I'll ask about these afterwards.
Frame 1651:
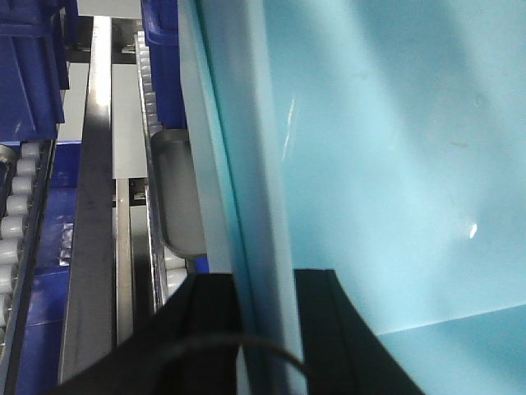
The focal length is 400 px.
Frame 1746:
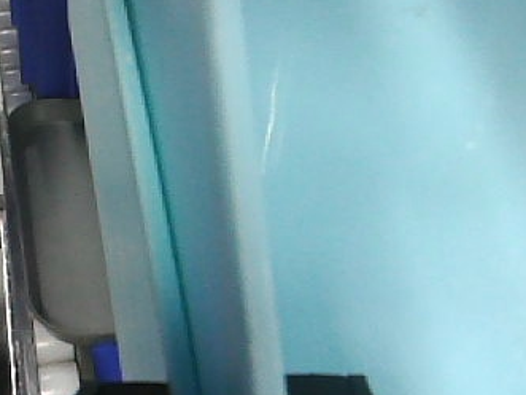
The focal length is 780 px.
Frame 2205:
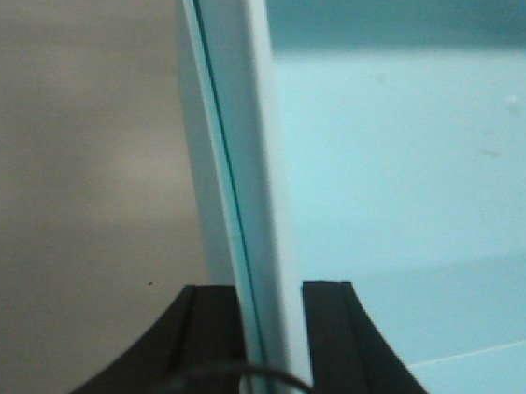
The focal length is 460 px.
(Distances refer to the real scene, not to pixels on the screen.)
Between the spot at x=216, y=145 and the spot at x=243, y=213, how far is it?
0.9 in.
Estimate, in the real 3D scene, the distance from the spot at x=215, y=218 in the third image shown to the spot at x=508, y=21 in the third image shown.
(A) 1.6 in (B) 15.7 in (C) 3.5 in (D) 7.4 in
D
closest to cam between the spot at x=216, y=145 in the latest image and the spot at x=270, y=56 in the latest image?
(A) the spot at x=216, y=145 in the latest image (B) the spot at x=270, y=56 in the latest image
B
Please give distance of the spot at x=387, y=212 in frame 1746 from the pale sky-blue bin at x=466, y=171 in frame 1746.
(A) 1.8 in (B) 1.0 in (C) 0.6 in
B
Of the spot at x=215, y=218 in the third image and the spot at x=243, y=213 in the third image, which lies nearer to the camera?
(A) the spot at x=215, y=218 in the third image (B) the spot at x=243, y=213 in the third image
B
